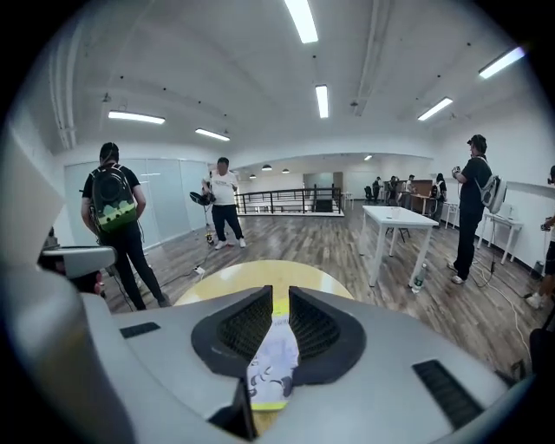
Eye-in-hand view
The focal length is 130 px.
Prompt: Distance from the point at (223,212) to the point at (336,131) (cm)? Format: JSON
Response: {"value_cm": 429}

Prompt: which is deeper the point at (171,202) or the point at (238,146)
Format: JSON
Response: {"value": "point at (238,146)"}

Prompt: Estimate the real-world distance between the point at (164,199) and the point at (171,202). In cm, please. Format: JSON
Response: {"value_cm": 23}

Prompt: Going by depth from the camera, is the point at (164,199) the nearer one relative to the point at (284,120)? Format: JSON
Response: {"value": true}

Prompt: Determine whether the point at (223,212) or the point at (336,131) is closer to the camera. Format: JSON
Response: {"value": "point at (223,212)"}

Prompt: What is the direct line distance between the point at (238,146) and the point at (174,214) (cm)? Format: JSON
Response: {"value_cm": 370}

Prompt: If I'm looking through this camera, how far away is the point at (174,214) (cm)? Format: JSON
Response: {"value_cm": 341}

